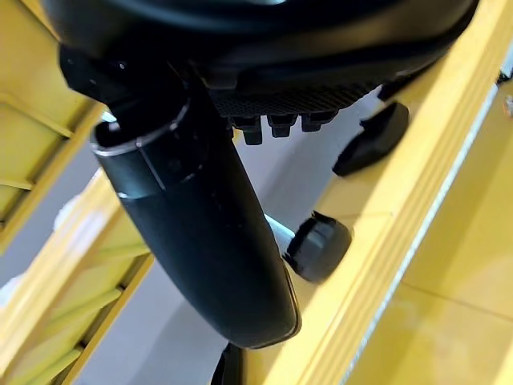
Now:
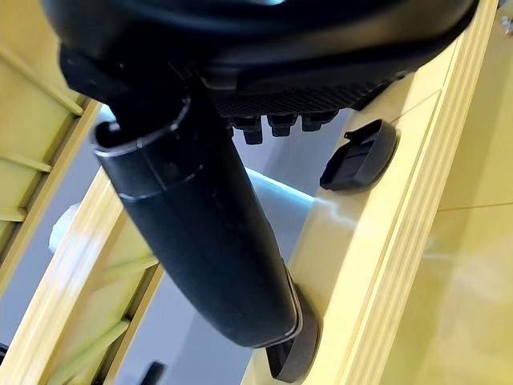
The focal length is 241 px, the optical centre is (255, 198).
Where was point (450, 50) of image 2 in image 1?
[424, 165]
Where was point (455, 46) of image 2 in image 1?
[429, 163]
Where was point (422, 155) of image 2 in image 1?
[368, 276]
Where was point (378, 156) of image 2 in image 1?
[334, 256]
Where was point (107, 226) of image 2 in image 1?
[40, 307]
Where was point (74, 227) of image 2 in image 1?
[10, 302]
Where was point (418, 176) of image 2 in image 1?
[360, 299]
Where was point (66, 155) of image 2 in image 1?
[47, 175]
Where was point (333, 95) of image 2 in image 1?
on the gripper
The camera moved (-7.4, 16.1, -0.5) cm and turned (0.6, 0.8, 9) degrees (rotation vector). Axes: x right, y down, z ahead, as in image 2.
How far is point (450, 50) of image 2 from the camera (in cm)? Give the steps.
In image 1: (424, 165)
Lens distortion: small
Without the rotation = (424, 165) rotated by (-0.6, -0.8, -9) degrees = (412, 142)
Shift in y = 142 - 50 = 92 px
Pixels from centre = 142 - 198 = -56 px
Depth = (focal length · move down - pixels from centre · move ahead) / shift = (241 · 16.1 - (-56) · (-0.5)) / 92 = (3880.1 - 28) / 92 = 3852.1 / 92 = 41.9 cm
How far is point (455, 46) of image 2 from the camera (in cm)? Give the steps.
In image 1: (429, 163)
Lens distortion: small
Without the rotation = (429, 163) rotated by (-0.6, -0.8, -9) degrees = (416, 140)
Shift in y = 140 - 46 = 94 px
Pixels from centre = 140 - 198 = -58 px
Depth = (focal length · move down - pixels from centre · move ahead) / shift = (241 · 16.1 - (-58) · (-0.5)) / 94 = (3880.1 - 29) / 94 = 3851.1 / 94 = 41.0 cm
